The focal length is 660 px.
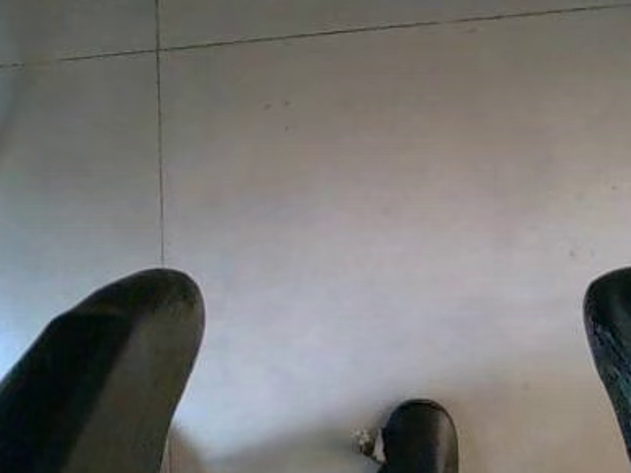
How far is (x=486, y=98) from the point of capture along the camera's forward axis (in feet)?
2.10

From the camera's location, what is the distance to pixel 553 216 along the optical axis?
62.5 centimetres

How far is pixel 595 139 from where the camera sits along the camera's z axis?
2.054 feet

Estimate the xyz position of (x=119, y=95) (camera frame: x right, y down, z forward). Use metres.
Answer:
(-0.204, -0.146, 0.692)

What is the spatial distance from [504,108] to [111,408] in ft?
2.04

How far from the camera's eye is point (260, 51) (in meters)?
0.68

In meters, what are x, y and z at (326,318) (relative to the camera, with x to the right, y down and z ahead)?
(0.011, 0.081, 0.646)

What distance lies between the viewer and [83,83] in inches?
27.51

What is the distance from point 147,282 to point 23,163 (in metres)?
0.67

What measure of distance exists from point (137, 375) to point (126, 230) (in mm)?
625

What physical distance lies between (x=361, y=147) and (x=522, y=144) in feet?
0.52

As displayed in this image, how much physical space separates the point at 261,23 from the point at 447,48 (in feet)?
0.63

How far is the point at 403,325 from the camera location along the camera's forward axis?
0.64 m

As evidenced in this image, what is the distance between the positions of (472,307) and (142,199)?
0.35m

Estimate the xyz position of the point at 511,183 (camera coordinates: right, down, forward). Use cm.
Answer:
(19.0, -5.1, 63.2)

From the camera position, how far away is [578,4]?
63.8cm

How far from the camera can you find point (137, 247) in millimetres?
675

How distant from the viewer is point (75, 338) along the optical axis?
0.245 feet
